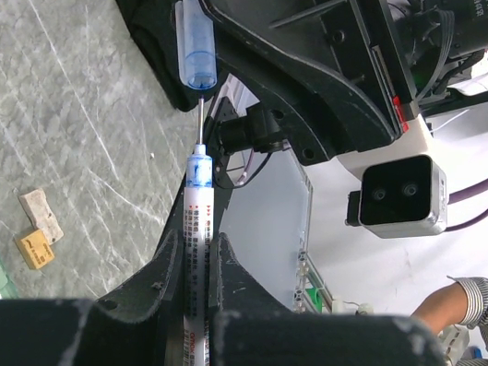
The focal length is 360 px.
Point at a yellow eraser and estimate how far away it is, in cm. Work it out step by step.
Pixel: (35, 249)
Edges: (28, 235), (43, 266)
Size in the image = √((43 − 28)² + (266 − 235)²) = 34 px
True size ≈ 3.2 cm
Depth = focal length × true size ÷ size in the image = 360 × 3.2 ÷ 34 = 33.9 cm
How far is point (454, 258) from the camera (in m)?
1.388
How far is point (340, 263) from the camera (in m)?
1.531
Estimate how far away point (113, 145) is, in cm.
46.1
